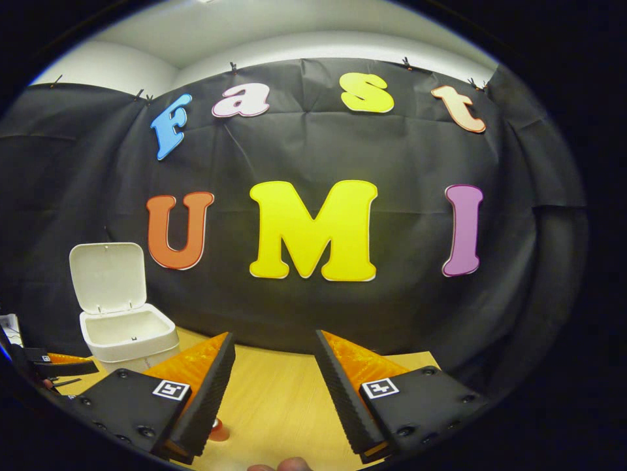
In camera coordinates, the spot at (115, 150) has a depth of 65.4 cm.
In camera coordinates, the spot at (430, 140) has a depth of 56.5 cm.
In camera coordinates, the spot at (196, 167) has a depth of 63.5 cm.
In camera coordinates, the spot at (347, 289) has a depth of 56.4 cm.
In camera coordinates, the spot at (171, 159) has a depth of 64.5 cm.
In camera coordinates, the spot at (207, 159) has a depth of 63.2 cm.
